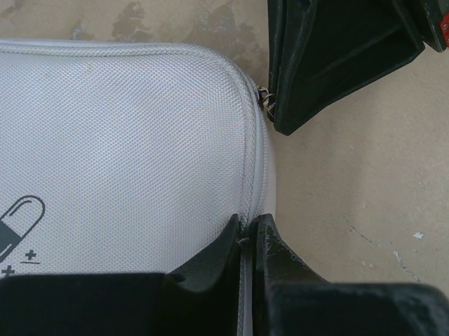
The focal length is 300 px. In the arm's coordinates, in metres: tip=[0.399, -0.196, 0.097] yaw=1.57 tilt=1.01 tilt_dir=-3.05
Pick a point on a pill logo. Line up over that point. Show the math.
Pill logo: pixel (2, 237)
Going straight down, the gripper lands at: (274, 222)
Error right in the image ~ -0.149 m
Error up in the image ~ -0.010 m
Image right, in the arm's axes = (cos(yaw), sin(yaw)) = (cos(1.57), sin(1.57)) = (0.001, 1.000)
Image up, in the arm's axes = (-sin(yaw), cos(yaw)) = (-1.000, 0.001)
Move = error right * image right + error up * image up = -0.149 * (0.001, 1.000) + (-0.010) * (-1.000, 0.001) = (0.010, -0.149) m
New position = tip + move = (0.399, -0.196) + (0.010, -0.149) = (0.409, -0.345) m
Length of the move = sqrt(0.010**2 + (-0.149)**2) = 0.149 m
Lined up already (within 0.02 m)? 0.149 >= 0.02, so no
